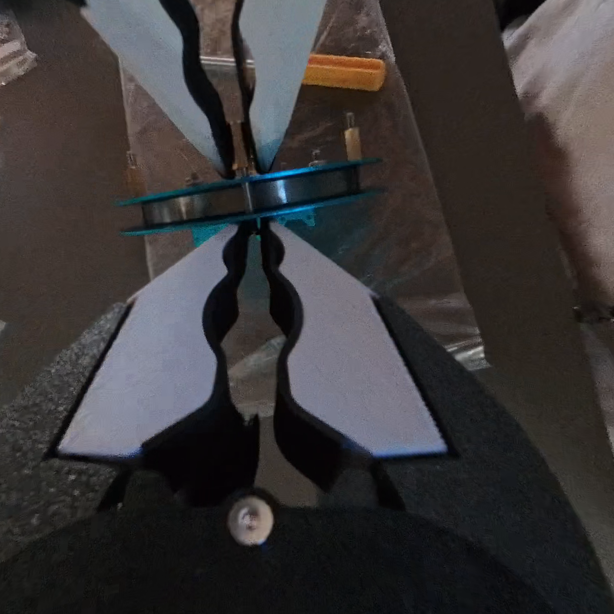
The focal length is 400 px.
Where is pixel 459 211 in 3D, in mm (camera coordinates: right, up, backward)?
(82, 54, -229)

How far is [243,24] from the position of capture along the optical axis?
9.2cm

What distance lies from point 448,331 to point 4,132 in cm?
32.2

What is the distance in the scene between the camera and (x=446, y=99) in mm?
231

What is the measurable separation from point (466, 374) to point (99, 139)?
26.7 cm

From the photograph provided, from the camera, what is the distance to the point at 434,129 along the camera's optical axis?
0.23 m

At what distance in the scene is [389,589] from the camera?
51 millimetres

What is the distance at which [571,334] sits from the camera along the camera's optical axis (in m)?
0.22

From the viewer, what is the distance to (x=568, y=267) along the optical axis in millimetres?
227

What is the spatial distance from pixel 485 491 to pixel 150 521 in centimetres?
4.7

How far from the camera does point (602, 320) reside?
0.717ft

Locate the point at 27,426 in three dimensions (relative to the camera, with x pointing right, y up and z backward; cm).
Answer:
(-4.7, -2.0, -6.4)

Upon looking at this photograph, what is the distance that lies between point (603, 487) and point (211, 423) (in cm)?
22.3

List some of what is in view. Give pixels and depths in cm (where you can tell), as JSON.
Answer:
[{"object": "blue two-disc assembly", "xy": [301, 190], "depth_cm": 13.2}, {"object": "orange-handled screwdriver", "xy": [342, 78], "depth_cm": 22.4}, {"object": "clear plastic bag", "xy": [389, 247]}]

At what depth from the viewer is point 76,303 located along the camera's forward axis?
242 mm
